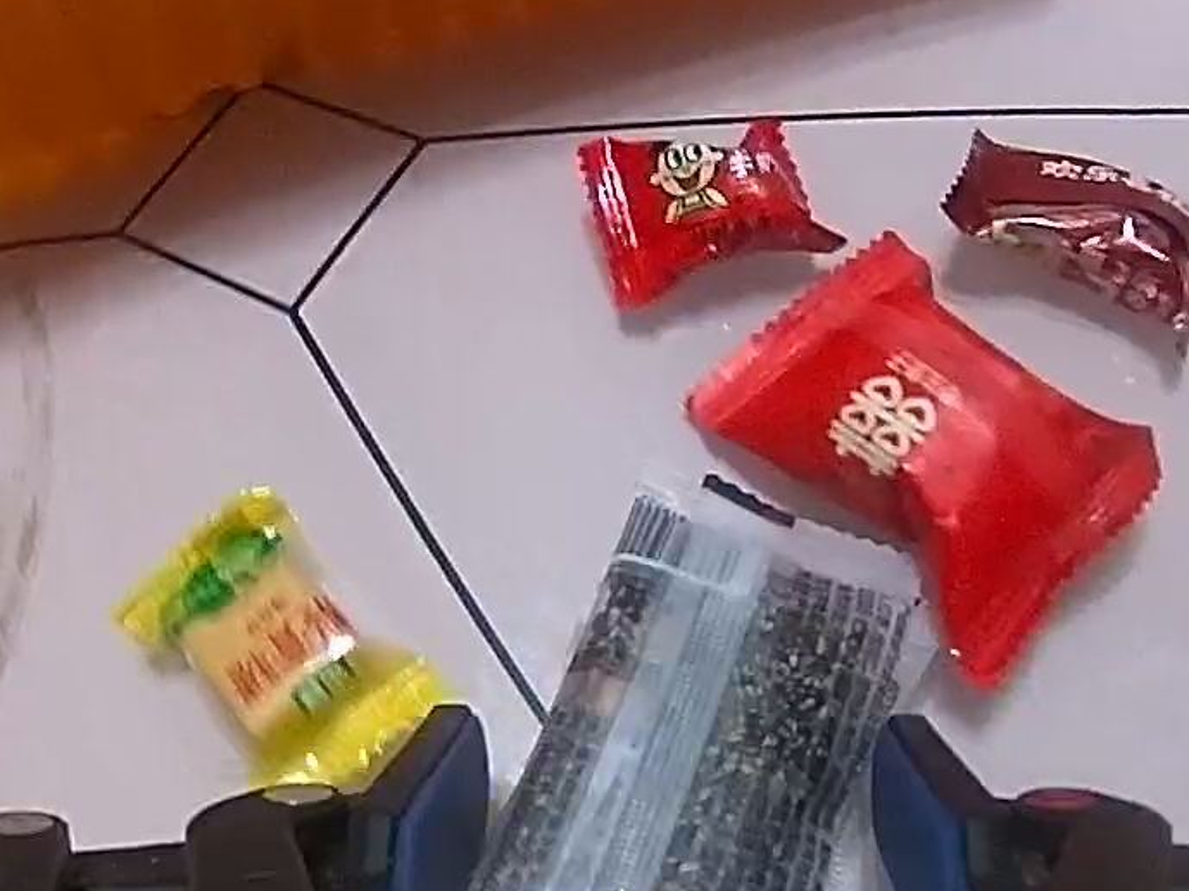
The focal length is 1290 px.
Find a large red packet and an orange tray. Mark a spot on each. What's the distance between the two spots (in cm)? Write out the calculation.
Large red packet: pixel (856, 391), depth ≈ 18.8 cm
Orange tray: pixel (80, 0), depth ≈ 20.0 cm
Gap across the image ≈ 14.9 cm
Depth gap = 20.0 - 18.8 = 1.2 cm
Distance = sqrt(gap across the image^2 + depth gap^2) = sqrt(14.9^2 + 1.2^2) = 14.9 cm
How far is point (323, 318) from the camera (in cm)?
22.1
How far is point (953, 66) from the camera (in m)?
0.25
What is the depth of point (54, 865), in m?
0.08
